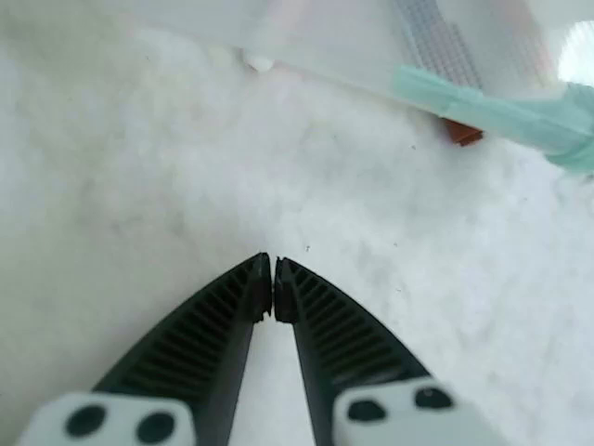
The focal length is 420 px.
Range to the spot at (83,27), in centimetres?
16.3 centimeters from the camera.
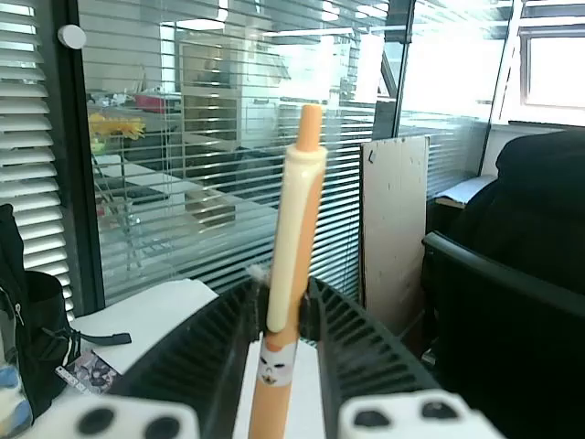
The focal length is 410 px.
Range to the spot at (524,321), in centimetres?
54.7 centimeters from the camera.
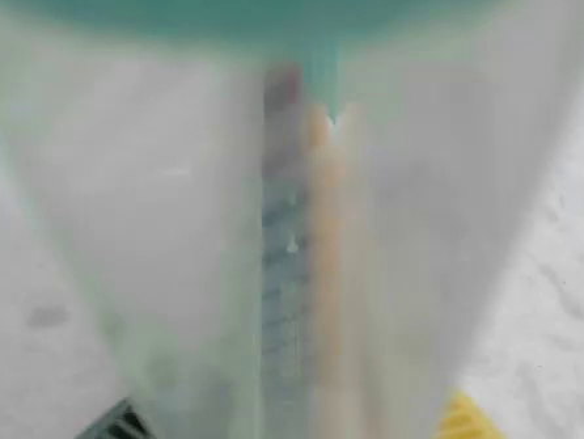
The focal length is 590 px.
Range to the spot at (499,121), in centimetres?
23.1 centimeters from the camera.
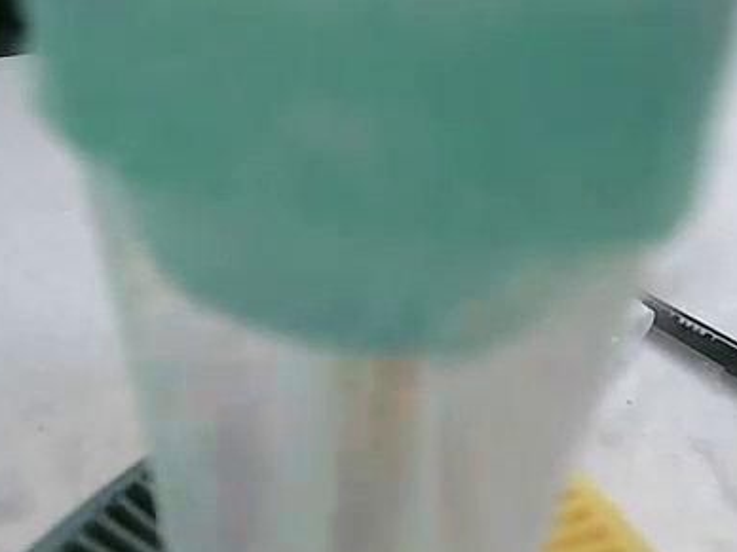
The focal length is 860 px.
Range to the spot at (701,488), in centimetres?
25.1 centimeters from the camera.
